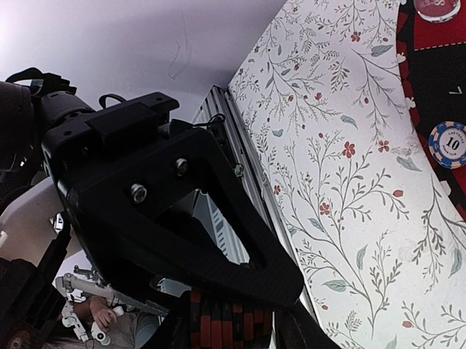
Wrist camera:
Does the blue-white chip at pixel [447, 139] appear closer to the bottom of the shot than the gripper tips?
No.
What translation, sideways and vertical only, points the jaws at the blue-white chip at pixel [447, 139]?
About 18.5 cm to the right and 4.6 cm up.
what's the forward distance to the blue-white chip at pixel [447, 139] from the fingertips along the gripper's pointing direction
Close to 9.4 cm.
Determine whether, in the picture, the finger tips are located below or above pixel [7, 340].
The finger tips appear above pixel [7, 340] in the picture.
